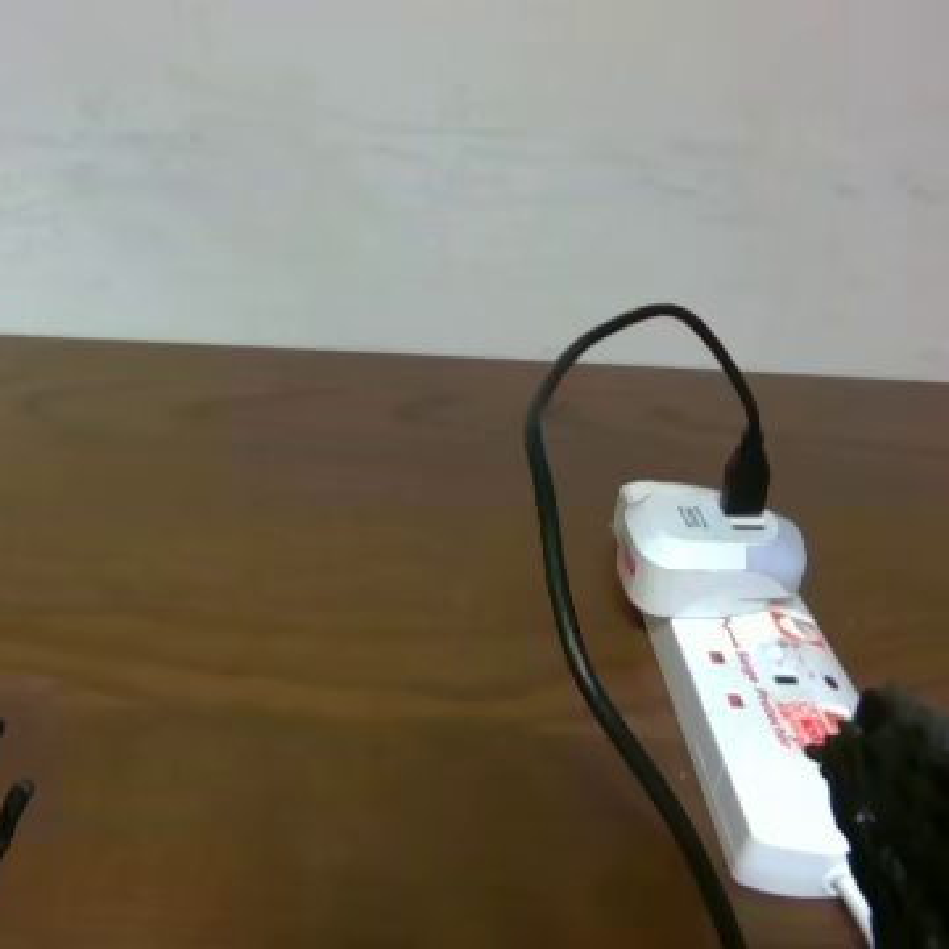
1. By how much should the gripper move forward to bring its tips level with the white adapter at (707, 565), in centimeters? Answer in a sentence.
In the pointing direction, the distance still to close between the jaws and the white adapter at (707, 565) is 21.5 cm.
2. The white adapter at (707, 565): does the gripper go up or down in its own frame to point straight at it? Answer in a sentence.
In the tool frame, the vertical direction toward the white adapter at (707, 565) is down.
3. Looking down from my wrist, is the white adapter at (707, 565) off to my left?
nope
